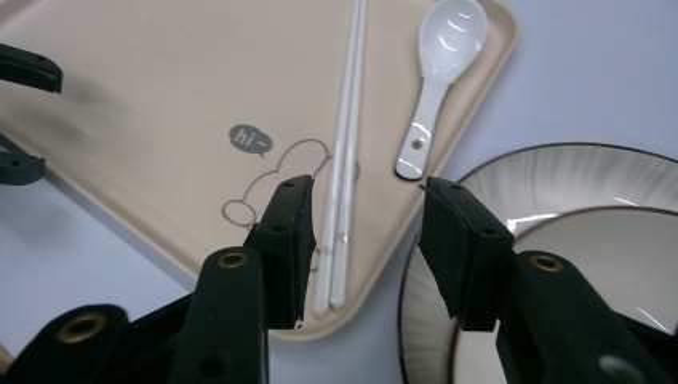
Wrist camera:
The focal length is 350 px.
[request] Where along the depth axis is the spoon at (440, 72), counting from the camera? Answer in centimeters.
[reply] Close to 22.2 centimeters.
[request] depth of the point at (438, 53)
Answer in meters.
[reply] It's 0.228 meters away.
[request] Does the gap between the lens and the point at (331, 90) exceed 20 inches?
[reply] no
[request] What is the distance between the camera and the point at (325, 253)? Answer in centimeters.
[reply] It's about 18.7 centimeters away.
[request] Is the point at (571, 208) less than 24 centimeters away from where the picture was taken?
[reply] yes
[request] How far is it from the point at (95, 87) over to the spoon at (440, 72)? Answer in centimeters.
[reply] Best guess: 24.4 centimeters.
